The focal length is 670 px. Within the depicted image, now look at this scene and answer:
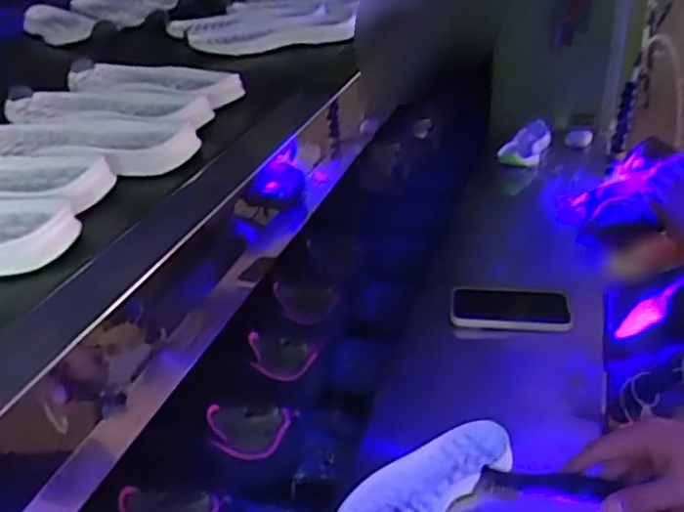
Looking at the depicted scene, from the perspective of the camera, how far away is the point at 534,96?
150.0cm

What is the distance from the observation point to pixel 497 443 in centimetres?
69.4

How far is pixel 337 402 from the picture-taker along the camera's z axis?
0.880 meters

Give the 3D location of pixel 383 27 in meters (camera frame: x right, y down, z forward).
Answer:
(0.066, -0.361, 1.065)

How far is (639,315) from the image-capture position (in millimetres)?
1240

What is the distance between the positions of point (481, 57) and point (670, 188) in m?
0.502

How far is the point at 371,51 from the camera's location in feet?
3.485

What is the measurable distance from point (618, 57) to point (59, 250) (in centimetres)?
139.7

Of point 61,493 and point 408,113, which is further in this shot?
point 408,113

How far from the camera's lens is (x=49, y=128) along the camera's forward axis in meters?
0.609

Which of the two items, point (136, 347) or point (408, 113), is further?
point (408, 113)

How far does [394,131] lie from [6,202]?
3.173 feet

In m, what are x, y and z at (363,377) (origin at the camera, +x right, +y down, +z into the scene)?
(0.030, 0.166, 0.920)

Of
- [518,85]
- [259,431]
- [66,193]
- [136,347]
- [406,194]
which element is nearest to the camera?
[66,193]

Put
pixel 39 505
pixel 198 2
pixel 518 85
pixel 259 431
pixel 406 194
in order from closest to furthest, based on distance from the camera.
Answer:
1. pixel 39 505
2. pixel 259 431
3. pixel 198 2
4. pixel 406 194
5. pixel 518 85

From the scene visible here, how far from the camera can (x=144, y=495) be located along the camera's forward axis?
2.026 ft

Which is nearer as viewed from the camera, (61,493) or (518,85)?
(61,493)

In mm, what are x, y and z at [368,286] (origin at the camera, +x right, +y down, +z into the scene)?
(41, 47, 1030)

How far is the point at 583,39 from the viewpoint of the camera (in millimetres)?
1410

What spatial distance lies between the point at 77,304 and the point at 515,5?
1215 mm

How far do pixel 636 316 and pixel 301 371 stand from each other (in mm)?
734

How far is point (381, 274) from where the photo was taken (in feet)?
3.484

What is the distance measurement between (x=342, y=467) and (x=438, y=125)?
2.823 feet
